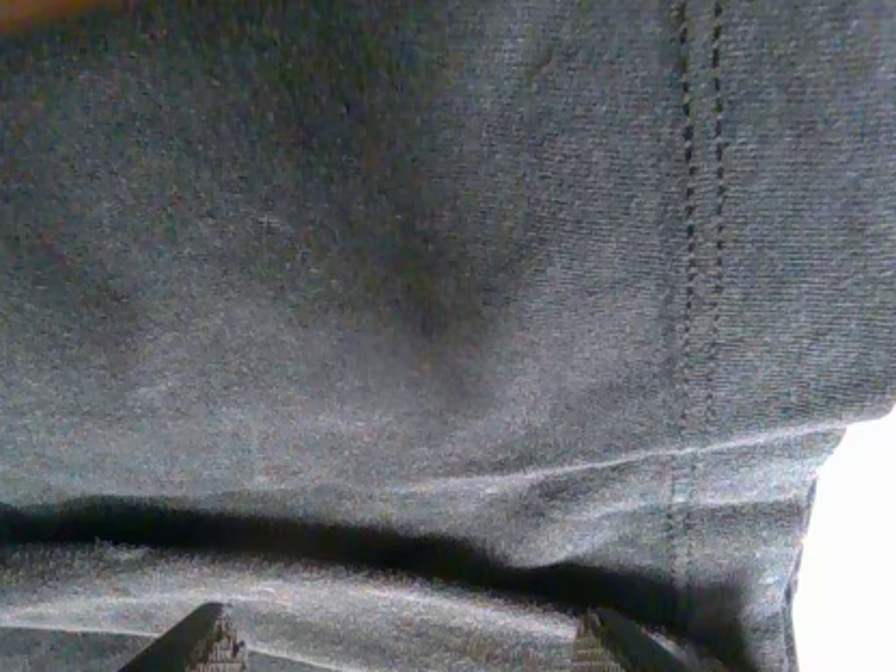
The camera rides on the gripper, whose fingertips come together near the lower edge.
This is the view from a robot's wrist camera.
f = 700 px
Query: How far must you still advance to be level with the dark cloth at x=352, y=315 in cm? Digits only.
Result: 3.0
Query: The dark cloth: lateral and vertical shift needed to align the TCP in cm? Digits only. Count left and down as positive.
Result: [0.8, -3.7]
